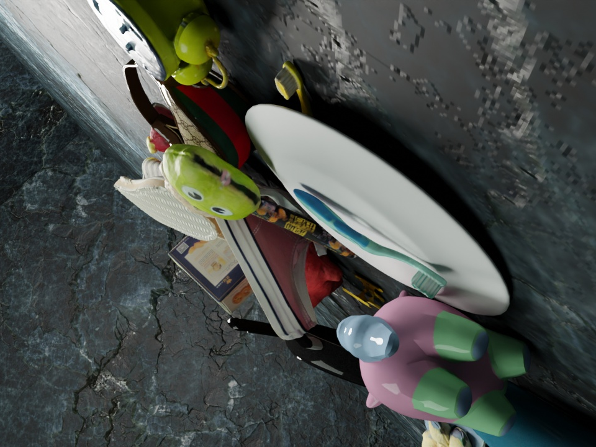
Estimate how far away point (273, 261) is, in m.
0.582
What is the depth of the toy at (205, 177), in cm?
49.6
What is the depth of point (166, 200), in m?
0.722
